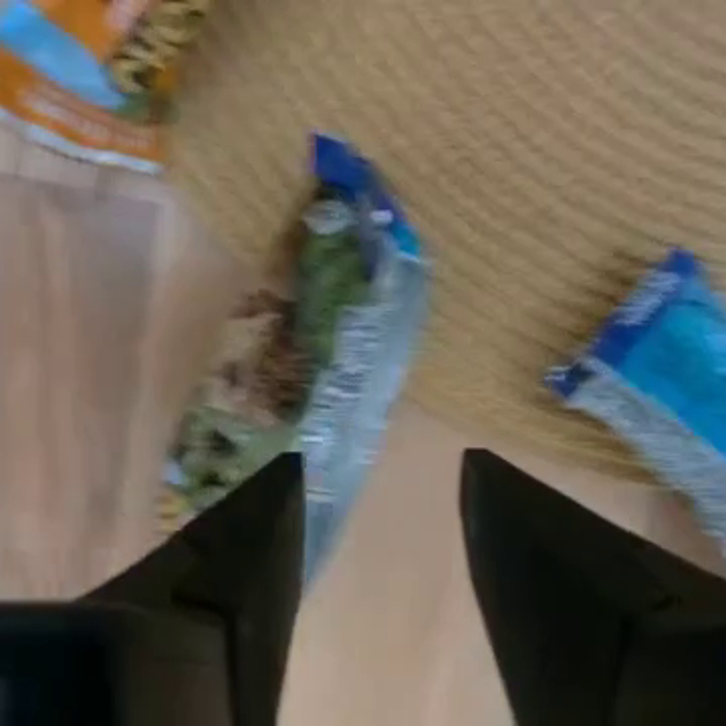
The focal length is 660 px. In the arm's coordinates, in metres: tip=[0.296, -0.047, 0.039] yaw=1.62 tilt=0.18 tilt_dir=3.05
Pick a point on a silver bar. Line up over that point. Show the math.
Silver bar: pixel (321, 345)
Going straight down, the gripper lands at: (365, 415)
Offset right in the picture ≈ -0.011 m
Offset up in the picture ≈ 0.020 m
Picture right, in the arm's axes = (cos(yaw), sin(yaw)) = (cos(1.62), sin(1.62)) = (-0.049, 0.999)
Picture up, in the arm's axes = (-sin(yaw), cos(yaw)) = (-0.999, -0.049)
Move = offset right × picture right + offset up × picture up = -0.011 × (-0.049, 0.999) + 0.020 × (-0.999, -0.049) = (-0.019, -0.012) m
Goal = tip + move = (0.296, -0.047) + (-0.019, -0.012) = (0.277, -0.059) m
Distance to move = √((-0.019)² + (-0.012)²) = 0.022 m
Lined up to begin with (within 0.02 m)? 0.022 ≥ 0.02, so no
